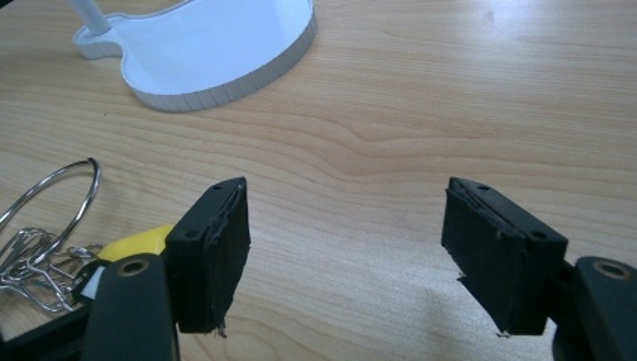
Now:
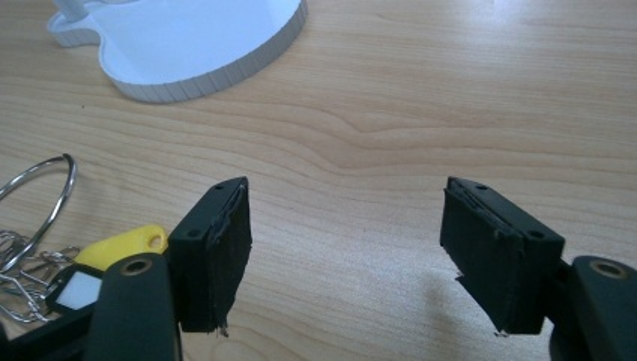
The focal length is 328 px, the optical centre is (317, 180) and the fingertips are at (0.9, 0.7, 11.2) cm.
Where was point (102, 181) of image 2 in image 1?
[123, 184]
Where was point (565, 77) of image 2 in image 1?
[560, 92]
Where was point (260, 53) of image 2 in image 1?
[272, 66]
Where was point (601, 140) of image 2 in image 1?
[593, 151]
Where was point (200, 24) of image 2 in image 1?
[216, 39]
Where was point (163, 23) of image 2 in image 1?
[181, 37]
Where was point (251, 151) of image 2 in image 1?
[262, 157]
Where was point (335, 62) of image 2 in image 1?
[343, 75]
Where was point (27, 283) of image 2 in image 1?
[56, 276]
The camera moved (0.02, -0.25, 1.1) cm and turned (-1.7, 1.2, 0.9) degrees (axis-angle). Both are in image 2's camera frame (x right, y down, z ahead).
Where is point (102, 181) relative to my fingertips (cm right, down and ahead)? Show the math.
Match in image 1: (123, 184)
Lens distortion: small
Corrected for the turn = (123, 184) rotated by (1.7, -1.2, -0.9) degrees = (114, 177)
Disparity in x = 114 - 102 = 12 px
Pixels from centre = 114 - 317 = -203 px
Depth = (focal length · move right - pixels from centre · move ahead) / disparity = (328 · 0.02 - (-203) · 1.1) / 12 = (6.56 - (-223.3)) / 12 = 229.86 / 12 = 19.2 cm
Right of the camera = (x - centre x) · depth / focal length = (102 - 317) · 19.2 / 328 = -12.6 cm
Down from the camera = (y - centre y) · depth / focal length = (181 - 180) · 19.2 / 328 = 0.1 cm
Offset = (right, down, depth) - fingertips = (-12.6, 0.1, 19.2) - (0.9, 0.7, 11.2) = (-13.5, -0.6, 8.0) cm
If I closed now, would that point be between the fingertips? no
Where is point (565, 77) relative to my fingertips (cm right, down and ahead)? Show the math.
Match in image 1: (560, 92)
Lens distortion: small
Corrected for the turn = (560, 92) rotated by (1.7, -1.2, -0.9) degrees = (550, 79)
Disparity in x = 550 - 565 = -15 px
Pixels from centre = 550 - 317 = 233 px
Depth = (focal length · move right - pixels from centre · move ahead) / disparity = (328 · 0.02 - 233 · 1.1) / (-15) = (6.56 - 256.3) / (-15) = -249.74 / (-15) = 16.6 cm
Right of the camera ≈ 12.7 cm
Down from the camera ≈ -5.3 cm
Offset = (right, down, depth) - fingertips = (12.7, -5.3, 16.6) - (0.9, 0.7, 11.2) = (11.8, -6.0, 5.4) cm
If I closed now, would that point be between the fingertips? no
